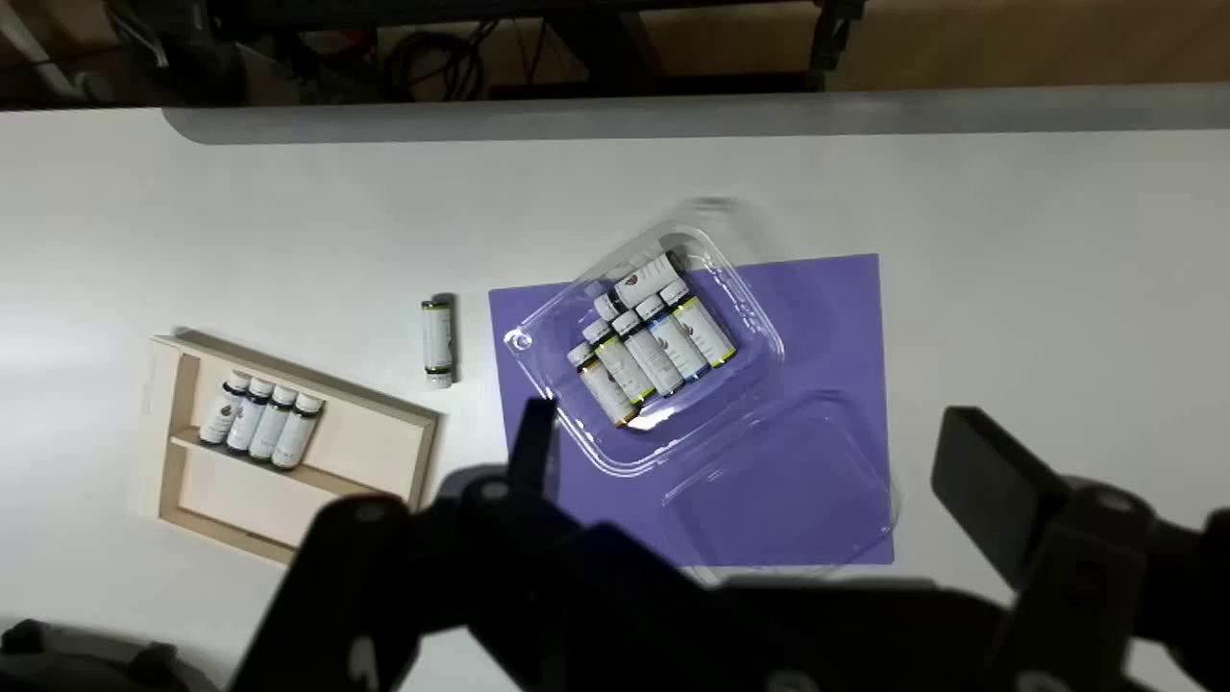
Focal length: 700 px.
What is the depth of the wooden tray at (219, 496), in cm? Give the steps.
Actual size ≈ 19.1 cm
Edges: (242, 549), (302, 367)
Size in the image = sqrt((302 - 242)^2 + (549 - 367)^2) = 192 px
Distance = focal length * actual size / size in the image = 700 * 19.1 / 192 = 69.6 cm
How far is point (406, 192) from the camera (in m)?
0.626
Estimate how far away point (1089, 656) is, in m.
0.074
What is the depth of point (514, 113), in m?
0.600
